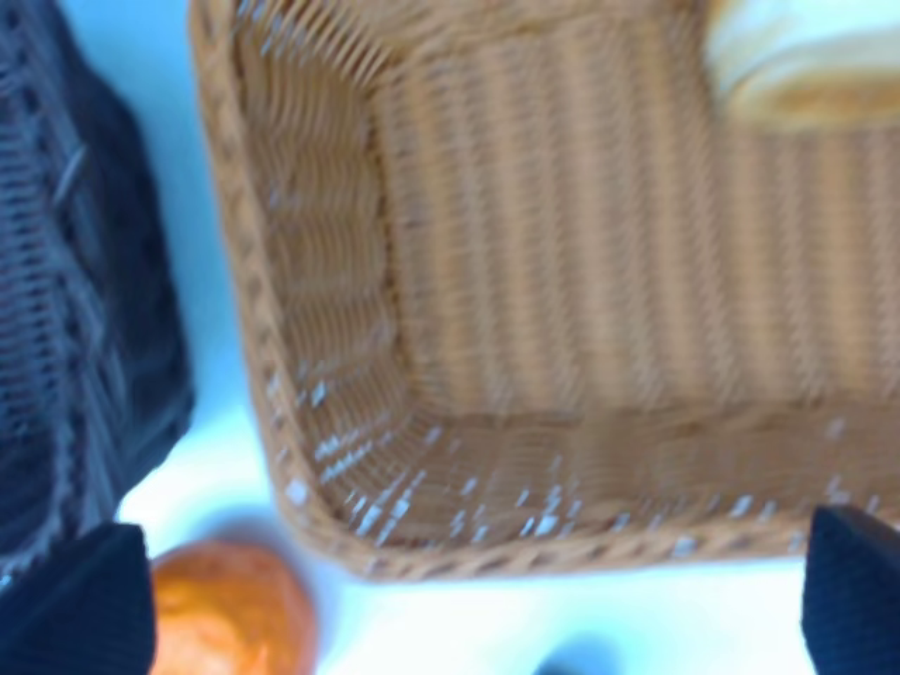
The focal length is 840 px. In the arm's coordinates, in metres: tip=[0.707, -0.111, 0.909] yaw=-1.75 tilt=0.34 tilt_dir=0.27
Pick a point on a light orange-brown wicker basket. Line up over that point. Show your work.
Light orange-brown wicker basket: at (573, 322)
Going straight down, the gripper lands at: (538, 383)
Offset right in the image ≈ 0.012 m
Offset up in the image ≈ 0.023 m
Image right, in the arm's axes = (cos(yaw), sin(yaw)) = (cos(-1.75), sin(-1.75)) = (-0.178, -0.984)
Image up, in the arm's axes = (-sin(yaw), cos(yaw)) = (0.984, -0.178)
Move = offset right × image right + offset up × image up = 0.012 × (-0.178, -0.984) + 0.023 × (0.984, -0.178) = (0.020, -0.016) m
Goal = tip + move = (0.707, -0.111) + (0.020, -0.016) = (0.727, -0.127) m
Length of the move = √(0.020² + (-0.016)²) = 0.026 m
Lined up to begin with (within 0.02 m)? 0.026 ≥ 0.02, so no
